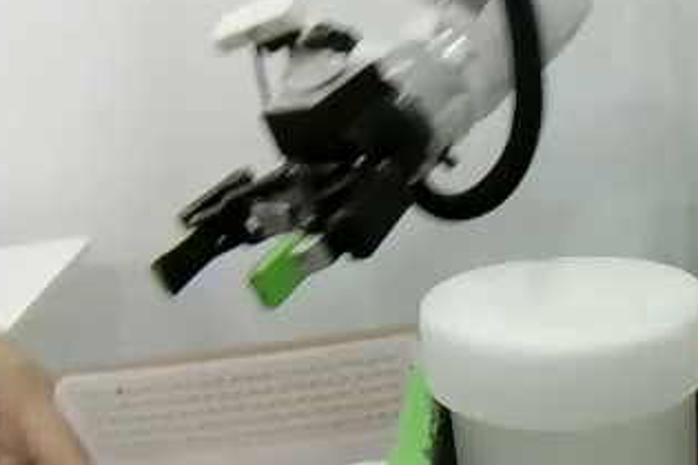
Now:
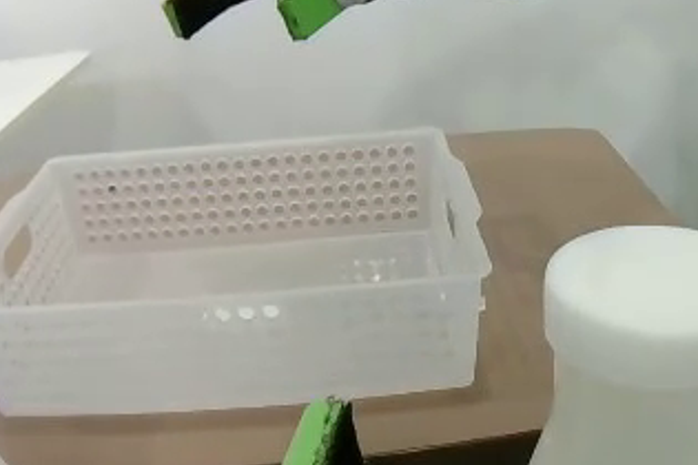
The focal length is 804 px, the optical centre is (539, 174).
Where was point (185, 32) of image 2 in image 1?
[171, 289]
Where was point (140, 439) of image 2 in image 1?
out of view
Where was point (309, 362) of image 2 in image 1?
out of view
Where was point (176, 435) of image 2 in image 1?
out of view
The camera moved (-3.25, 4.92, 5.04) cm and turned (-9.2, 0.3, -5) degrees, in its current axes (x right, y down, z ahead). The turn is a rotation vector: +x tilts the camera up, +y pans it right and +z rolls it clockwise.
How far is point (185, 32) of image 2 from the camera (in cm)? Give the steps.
In image 1: (171, 289)
Lens distortion: too large to triangulate
Depth ≈ 37.2 cm
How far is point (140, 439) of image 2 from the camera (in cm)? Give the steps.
In image 1: out of view, so can't triangulate
Depth ≈ 35.5 cm
